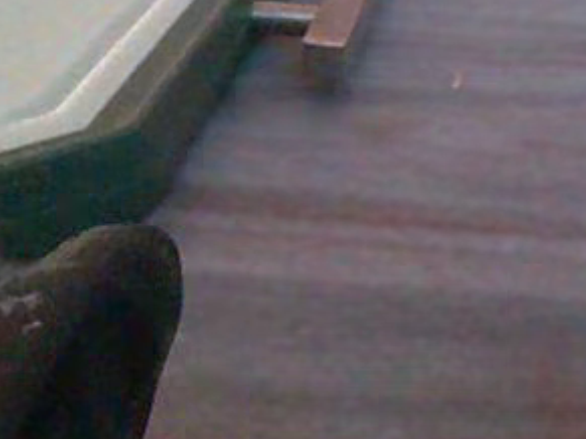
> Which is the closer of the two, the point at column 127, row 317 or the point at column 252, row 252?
the point at column 127, row 317
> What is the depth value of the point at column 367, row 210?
about 17.9 cm
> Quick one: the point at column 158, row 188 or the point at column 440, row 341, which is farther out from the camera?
the point at column 158, row 188
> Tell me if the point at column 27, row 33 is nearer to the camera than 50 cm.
yes
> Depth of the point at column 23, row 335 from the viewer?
about 7.2 cm
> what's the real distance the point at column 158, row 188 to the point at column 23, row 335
about 10.6 cm
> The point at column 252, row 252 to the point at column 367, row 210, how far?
about 2.8 cm
